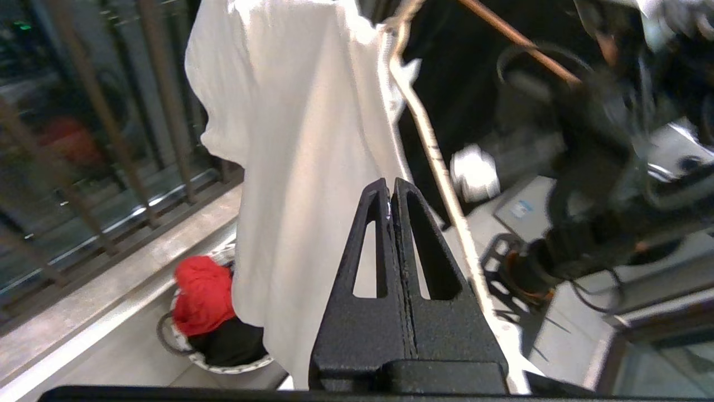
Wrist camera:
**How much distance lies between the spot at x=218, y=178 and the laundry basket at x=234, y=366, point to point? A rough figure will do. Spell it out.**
fifty-eight centimetres

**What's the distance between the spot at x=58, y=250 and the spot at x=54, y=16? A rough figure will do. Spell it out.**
sixty centimetres

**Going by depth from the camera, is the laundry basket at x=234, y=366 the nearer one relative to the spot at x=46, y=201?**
no

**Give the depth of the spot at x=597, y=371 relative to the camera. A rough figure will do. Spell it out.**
one hundred forty-nine centimetres

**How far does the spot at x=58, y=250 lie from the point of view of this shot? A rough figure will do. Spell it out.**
eighty-nine centimetres

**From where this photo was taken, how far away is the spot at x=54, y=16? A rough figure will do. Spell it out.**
fifty-four centimetres

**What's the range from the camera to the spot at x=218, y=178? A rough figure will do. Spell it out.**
one hundred twenty centimetres

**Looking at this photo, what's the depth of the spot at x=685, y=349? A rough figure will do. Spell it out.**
one hundred fifty centimetres

